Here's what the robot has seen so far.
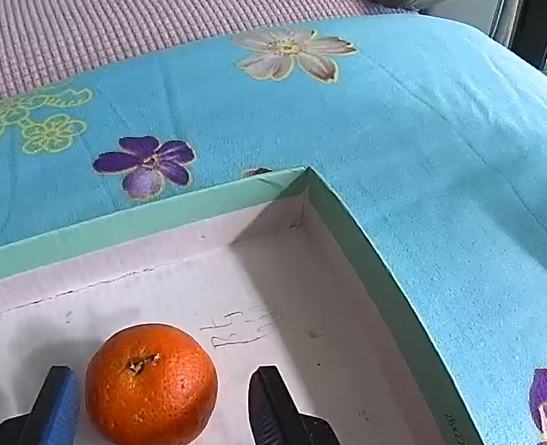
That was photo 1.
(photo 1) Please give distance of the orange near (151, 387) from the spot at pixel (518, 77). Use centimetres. 32
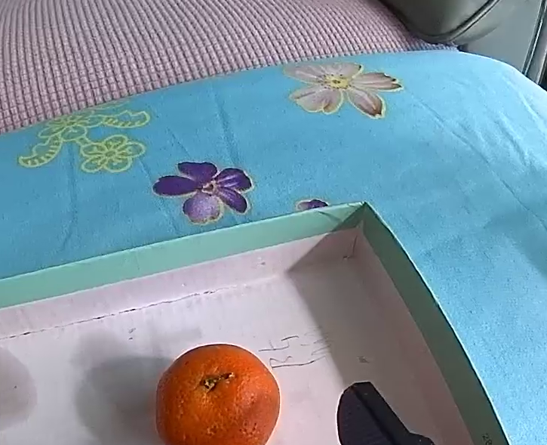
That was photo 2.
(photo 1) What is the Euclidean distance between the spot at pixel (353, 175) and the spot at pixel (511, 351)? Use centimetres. 10
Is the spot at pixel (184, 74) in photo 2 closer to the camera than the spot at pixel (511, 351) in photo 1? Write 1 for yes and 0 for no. 0
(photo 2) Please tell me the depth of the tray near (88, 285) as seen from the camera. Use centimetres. 16
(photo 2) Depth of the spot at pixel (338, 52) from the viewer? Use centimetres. 38
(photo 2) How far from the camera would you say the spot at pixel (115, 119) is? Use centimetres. 27
